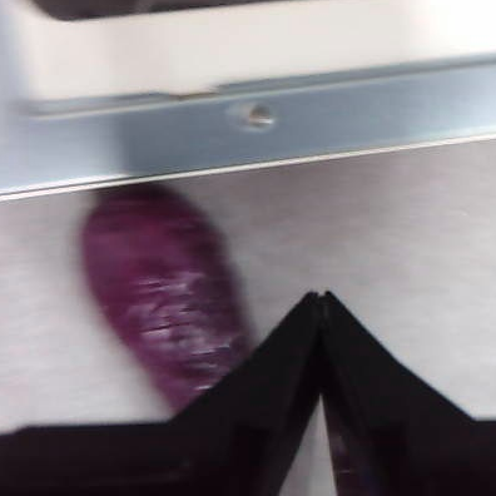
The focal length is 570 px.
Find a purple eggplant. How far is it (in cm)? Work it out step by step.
Pixel: (163, 288)
Opposite edges: (108, 323), (221, 241)
Size in pixels = sqrt((221 - 108)^2 + (323 - 241)^2) = 140 px
Real size ≈ 4.4 cm
Distance = focal length * real size / size in pixels = 570 * 4.4 / 140 = 17.9 cm
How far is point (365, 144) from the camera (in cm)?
15.8
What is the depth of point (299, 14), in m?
0.150
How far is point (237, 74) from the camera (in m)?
0.151
